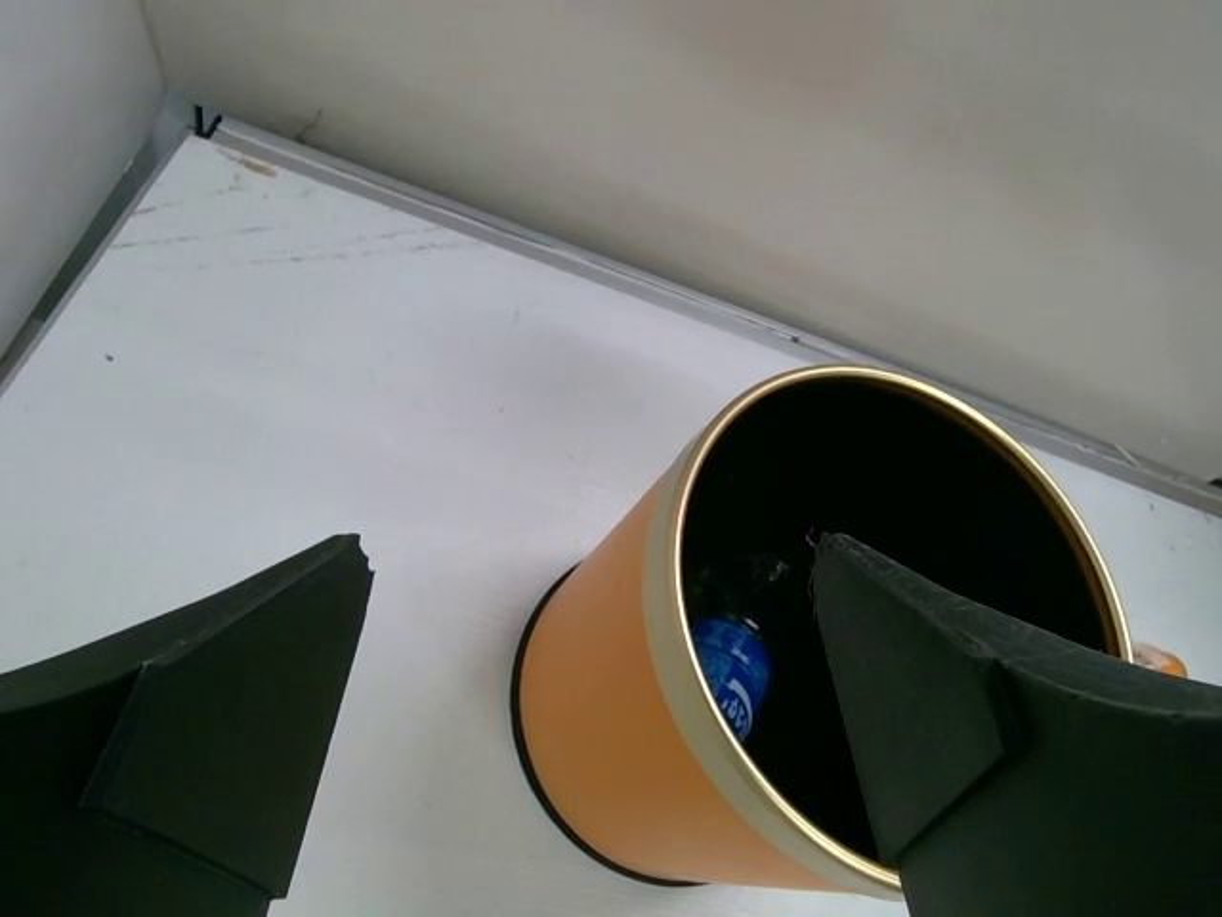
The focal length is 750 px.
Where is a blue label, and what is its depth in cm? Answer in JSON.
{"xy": [732, 654], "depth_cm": 42.6}
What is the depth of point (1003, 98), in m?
0.524
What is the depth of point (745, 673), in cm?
42.1
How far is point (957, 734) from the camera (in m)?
0.088
